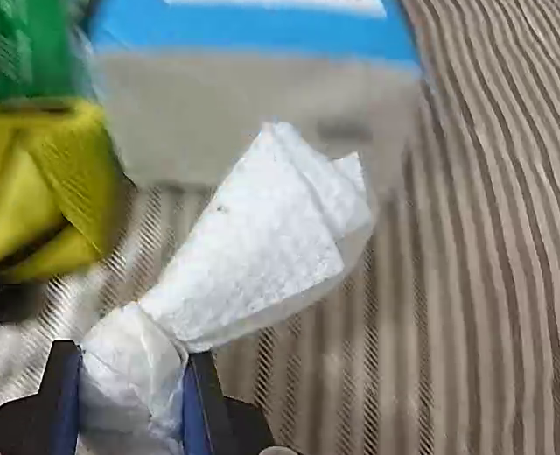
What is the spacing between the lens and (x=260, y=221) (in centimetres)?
11.1

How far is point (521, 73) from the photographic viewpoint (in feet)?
0.779

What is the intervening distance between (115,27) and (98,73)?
0.013 metres

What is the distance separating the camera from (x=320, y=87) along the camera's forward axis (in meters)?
0.140

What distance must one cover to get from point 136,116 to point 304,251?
0.221ft

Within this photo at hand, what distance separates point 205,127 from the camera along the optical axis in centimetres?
15.0

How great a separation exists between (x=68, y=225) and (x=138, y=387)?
0.220 ft

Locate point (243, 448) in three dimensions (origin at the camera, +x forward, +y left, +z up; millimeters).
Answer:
(84, 5, -36)

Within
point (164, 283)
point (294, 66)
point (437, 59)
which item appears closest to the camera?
point (164, 283)

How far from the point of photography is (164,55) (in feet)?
0.422

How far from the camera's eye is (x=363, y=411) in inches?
5.61

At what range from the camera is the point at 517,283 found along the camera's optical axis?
6.66 inches

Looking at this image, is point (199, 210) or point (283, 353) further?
point (199, 210)

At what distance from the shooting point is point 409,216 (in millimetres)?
179

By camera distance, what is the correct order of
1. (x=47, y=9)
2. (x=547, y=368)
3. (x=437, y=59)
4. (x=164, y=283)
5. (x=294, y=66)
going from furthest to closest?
1. (x=437, y=59)
2. (x=47, y=9)
3. (x=547, y=368)
4. (x=294, y=66)
5. (x=164, y=283)

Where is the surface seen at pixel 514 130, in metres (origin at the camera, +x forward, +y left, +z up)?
(0.210, -0.101, 0.039)

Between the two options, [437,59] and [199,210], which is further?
[437,59]

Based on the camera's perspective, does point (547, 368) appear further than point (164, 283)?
Yes

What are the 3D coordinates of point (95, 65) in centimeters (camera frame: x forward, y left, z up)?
(13.0, 4.6, 4.3)

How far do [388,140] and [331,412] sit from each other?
78 millimetres

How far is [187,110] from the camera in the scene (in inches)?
5.69

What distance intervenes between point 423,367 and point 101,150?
4.69 inches

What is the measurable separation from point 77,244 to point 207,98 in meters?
0.058
